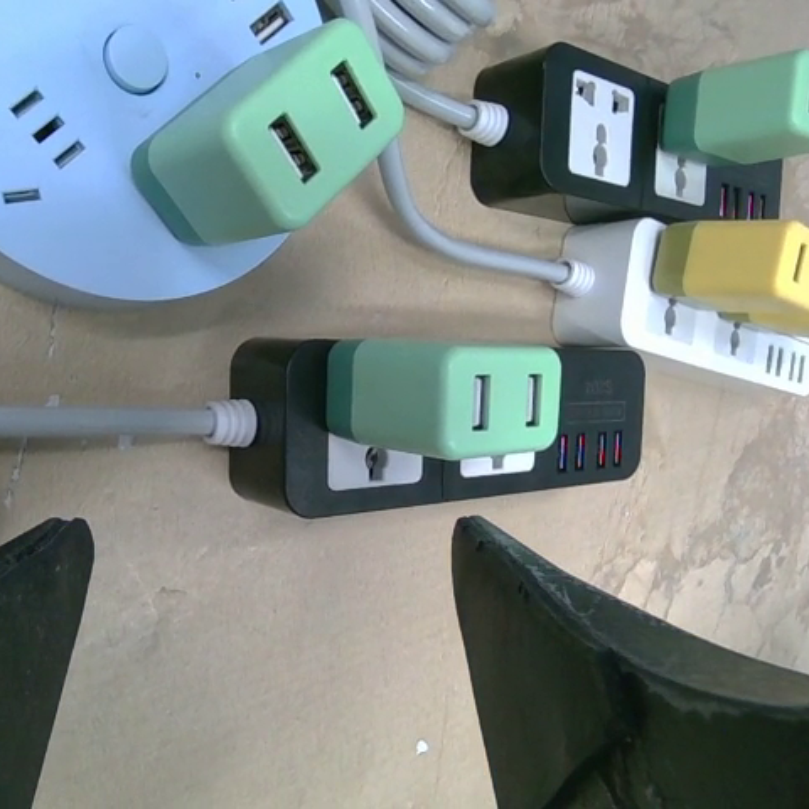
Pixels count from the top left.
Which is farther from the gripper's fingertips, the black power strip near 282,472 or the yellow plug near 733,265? The yellow plug
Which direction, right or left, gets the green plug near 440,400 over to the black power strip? Left
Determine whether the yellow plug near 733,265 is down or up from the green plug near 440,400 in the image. Up
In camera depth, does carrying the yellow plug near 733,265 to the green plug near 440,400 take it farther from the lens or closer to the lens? Closer
